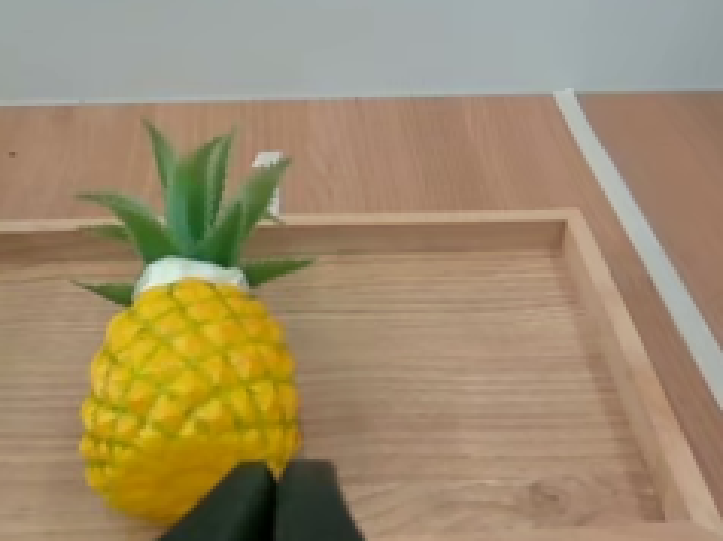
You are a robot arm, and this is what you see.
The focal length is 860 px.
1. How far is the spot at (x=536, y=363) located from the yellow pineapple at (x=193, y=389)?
The distance is about 132 mm.
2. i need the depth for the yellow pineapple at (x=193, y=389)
The camera is 213 mm from the yellow pineapple at (x=193, y=389).
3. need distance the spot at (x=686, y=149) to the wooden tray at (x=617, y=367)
Around 193 mm, point to point.
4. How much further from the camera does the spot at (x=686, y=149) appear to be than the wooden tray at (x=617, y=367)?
148 mm, approximately.
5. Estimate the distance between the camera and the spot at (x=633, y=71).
The camera is 477 mm from the spot at (x=633, y=71).
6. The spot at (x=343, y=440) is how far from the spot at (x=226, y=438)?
They're about 65 mm apart.
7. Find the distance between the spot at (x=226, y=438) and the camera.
I'd estimate 212 mm.
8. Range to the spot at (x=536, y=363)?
It's 297 mm away.
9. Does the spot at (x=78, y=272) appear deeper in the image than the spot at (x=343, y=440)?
Yes
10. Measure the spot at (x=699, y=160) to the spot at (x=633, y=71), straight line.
Looks like 79 mm.
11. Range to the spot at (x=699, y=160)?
425 mm, roughly.
